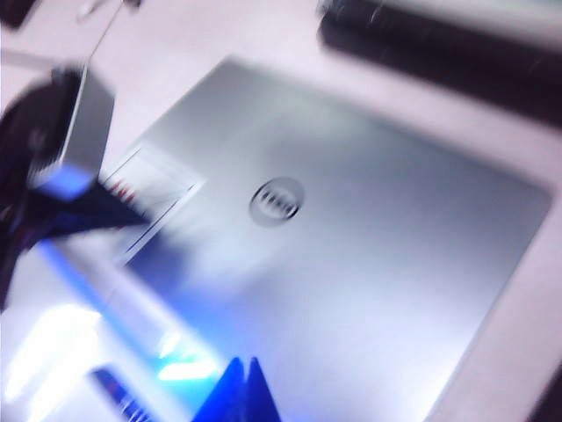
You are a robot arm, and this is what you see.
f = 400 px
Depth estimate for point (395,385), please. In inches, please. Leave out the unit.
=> 10.7
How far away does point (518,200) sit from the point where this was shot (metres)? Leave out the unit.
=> 0.283
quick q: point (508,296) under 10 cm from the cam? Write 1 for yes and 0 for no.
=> 0
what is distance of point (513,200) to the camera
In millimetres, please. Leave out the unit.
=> 284
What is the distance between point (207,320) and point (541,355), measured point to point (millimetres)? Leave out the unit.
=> 241
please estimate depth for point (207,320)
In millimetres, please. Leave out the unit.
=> 330
